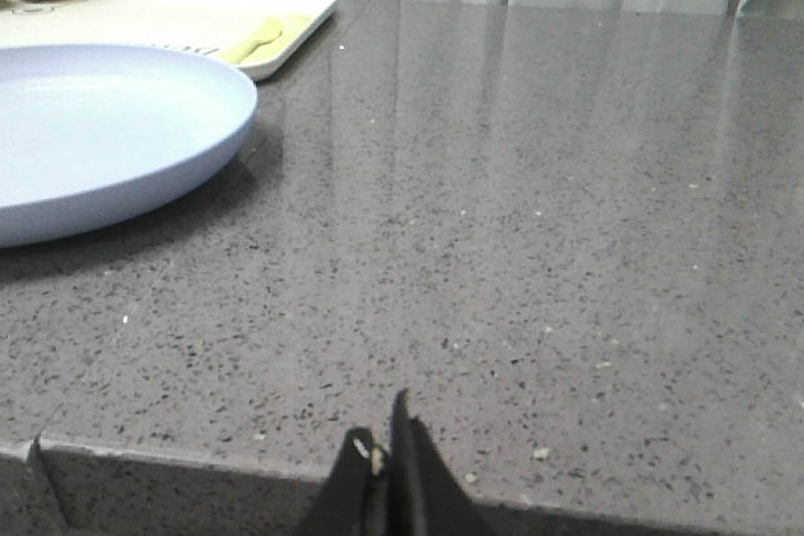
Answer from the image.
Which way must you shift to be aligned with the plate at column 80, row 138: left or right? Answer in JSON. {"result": "left"}
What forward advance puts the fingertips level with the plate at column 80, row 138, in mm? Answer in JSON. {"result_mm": 263}
